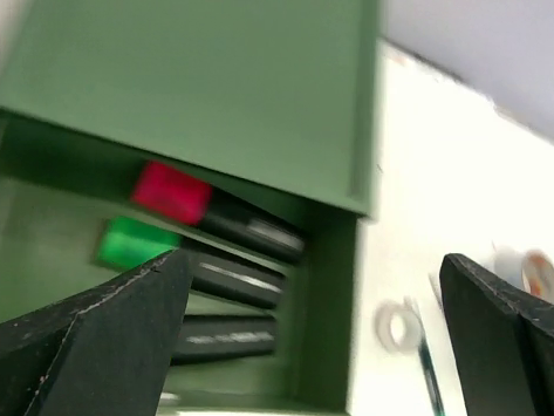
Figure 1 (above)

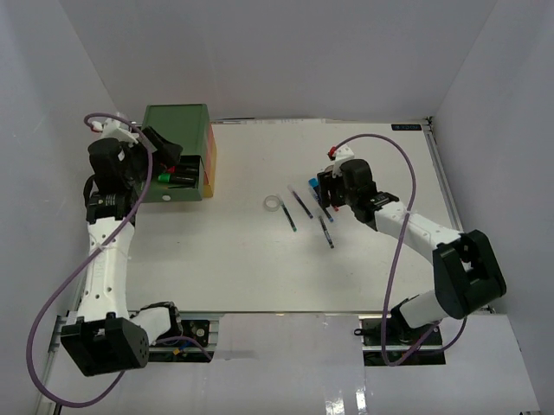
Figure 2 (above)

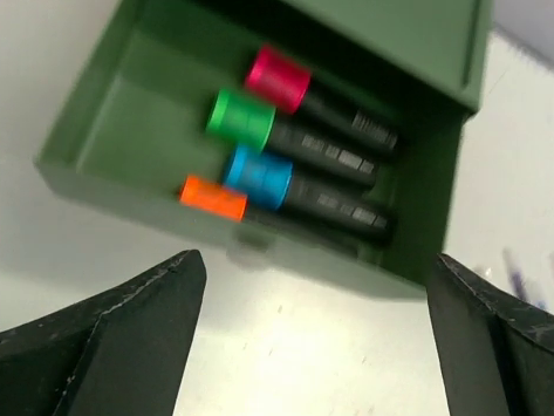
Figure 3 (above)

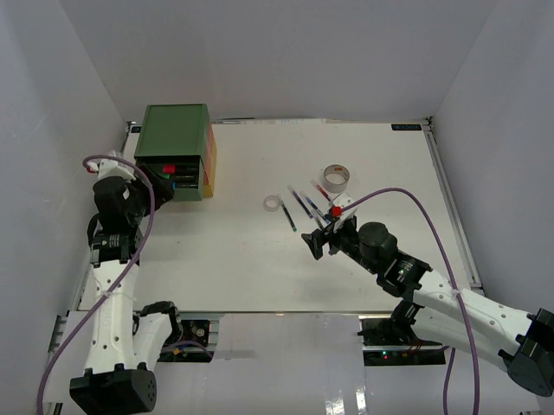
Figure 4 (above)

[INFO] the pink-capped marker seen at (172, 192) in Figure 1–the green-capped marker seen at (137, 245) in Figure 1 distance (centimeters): 3.4
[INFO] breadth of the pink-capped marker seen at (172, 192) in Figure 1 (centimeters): 2.6
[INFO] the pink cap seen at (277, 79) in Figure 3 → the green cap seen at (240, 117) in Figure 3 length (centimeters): 3.4
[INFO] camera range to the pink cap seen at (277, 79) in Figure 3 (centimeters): 26.1
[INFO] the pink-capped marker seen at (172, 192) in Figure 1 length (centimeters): 10.6
